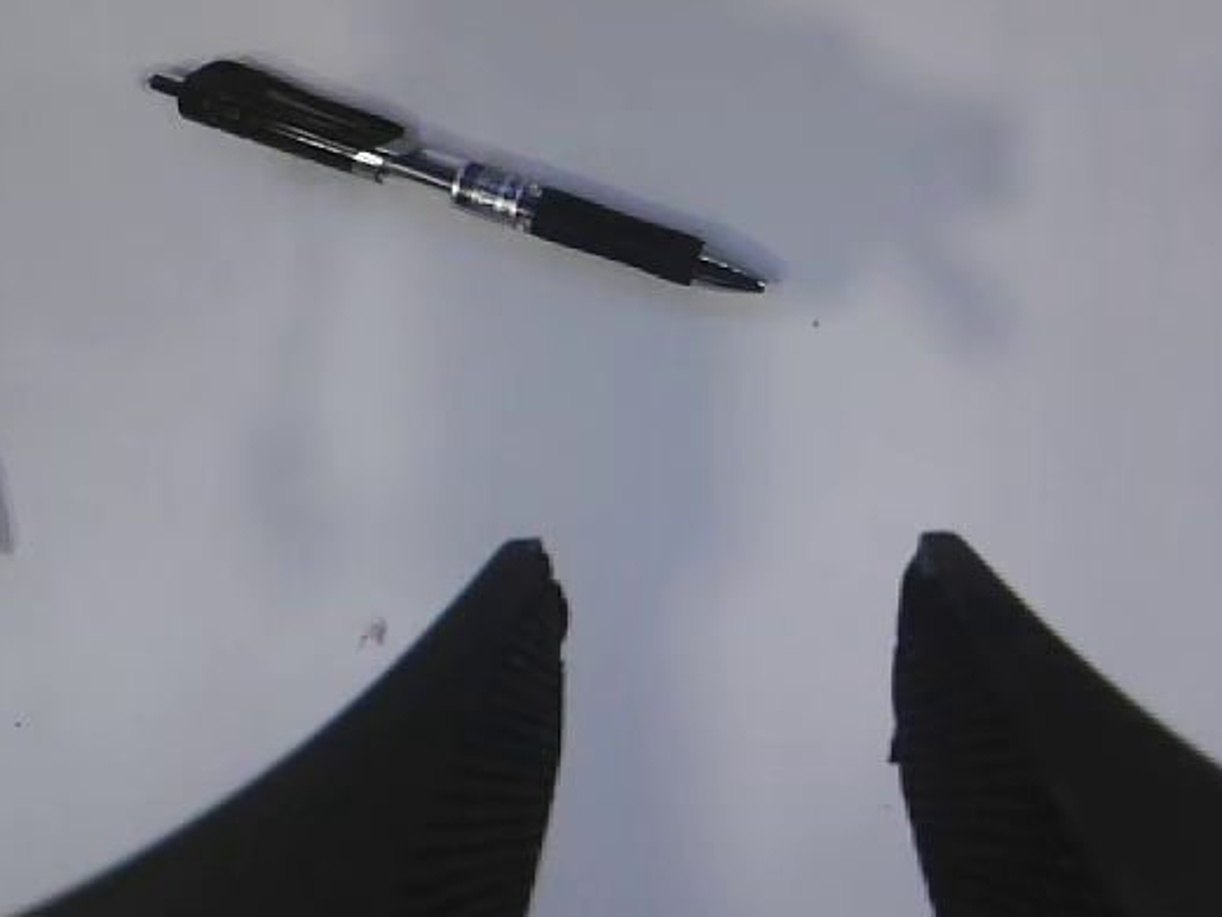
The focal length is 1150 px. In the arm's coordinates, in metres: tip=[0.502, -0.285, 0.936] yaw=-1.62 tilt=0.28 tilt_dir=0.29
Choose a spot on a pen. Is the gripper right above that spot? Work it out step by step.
Pen: at (235, 97)
Going straight down, the gripper lands at: (769, 339)
Error right in the image ≈ -0.121 m
Error up in the image ≈ 0.054 m
Image right, in the arm's axes = (cos(yaw), sin(yaw)) = (cos(-1.62), sin(-1.62)) = (-0.049, -0.999)
Image up, in the arm's axes = (-sin(yaw), cos(yaw)) = (0.999, -0.049)
Move = error right * image right + error up * image up = -0.121 * (-0.049, -0.999) + 0.054 * (0.999, -0.049) = (0.060, 0.118) m
Target = tip + move = (0.502, -0.285) + (0.060, 0.118) = (0.562, -0.167) m
Length of the move = sqrt(0.060^2 + 0.118^2) = 0.132 m
Lined up (within 0.02 m)? 0.132 >= 0.02, so no
